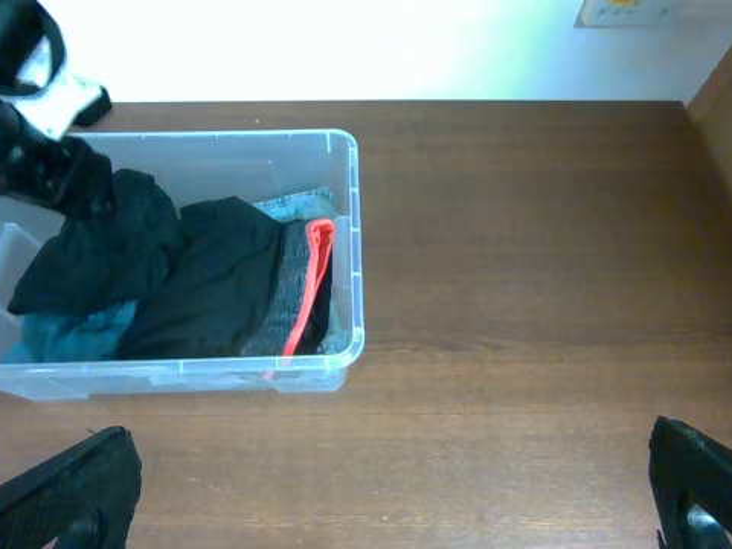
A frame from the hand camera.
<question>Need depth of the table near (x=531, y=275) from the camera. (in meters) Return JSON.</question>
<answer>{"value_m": 0.625}</answer>
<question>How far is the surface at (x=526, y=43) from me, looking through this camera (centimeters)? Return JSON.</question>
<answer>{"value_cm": 70.9}</answer>
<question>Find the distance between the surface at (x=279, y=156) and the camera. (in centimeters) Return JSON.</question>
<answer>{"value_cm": 57.2}</answer>
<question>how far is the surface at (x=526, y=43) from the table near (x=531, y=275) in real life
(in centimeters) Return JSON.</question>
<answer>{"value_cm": 34.7}</answer>
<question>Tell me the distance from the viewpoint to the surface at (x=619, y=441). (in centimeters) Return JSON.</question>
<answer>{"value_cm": 52.2}</answer>
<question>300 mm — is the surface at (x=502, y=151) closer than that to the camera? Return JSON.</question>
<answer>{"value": false}</answer>
